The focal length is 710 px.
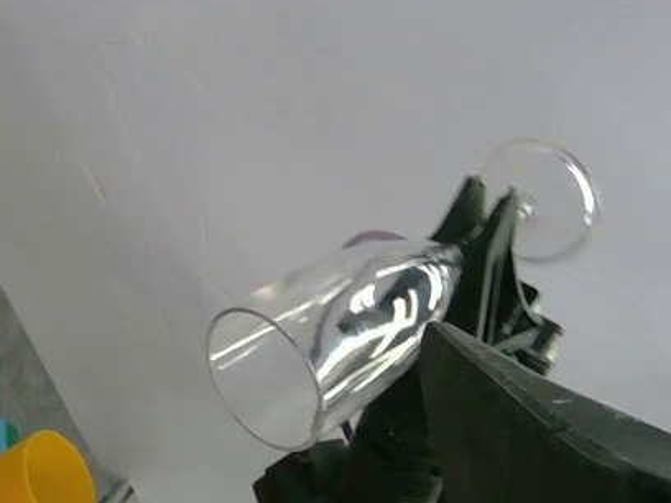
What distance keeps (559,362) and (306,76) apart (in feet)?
1.480

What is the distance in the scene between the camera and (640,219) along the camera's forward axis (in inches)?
33.85

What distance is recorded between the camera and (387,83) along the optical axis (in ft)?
2.811

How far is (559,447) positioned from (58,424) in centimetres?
86.6

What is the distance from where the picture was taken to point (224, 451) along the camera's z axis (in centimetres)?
92.0

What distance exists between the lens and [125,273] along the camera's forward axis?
89.6 centimetres

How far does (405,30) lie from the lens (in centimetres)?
84.9

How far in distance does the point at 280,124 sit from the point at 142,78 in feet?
0.611

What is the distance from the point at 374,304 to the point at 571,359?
684 mm

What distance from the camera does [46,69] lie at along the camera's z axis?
87.3 cm

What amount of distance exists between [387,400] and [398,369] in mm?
128

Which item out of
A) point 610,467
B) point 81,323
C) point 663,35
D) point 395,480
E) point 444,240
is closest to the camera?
point 610,467

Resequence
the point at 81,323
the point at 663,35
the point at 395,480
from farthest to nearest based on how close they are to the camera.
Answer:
1. the point at 81,323
2. the point at 663,35
3. the point at 395,480

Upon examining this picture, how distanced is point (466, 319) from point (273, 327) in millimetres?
127

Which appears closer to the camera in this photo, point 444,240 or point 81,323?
point 444,240

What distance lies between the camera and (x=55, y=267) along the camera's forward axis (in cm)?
89.9

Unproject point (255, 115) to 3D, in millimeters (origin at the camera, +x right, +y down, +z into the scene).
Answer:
(-100, -167, 868)

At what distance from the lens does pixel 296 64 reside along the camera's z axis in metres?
0.860

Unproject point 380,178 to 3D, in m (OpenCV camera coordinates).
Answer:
(0.050, -0.088, 0.868)

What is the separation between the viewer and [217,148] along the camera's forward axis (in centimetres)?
87.5

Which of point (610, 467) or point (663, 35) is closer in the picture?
point (610, 467)

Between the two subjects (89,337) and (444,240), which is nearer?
(444,240)

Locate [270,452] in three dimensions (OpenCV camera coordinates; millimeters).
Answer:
(-87, 260, 917)
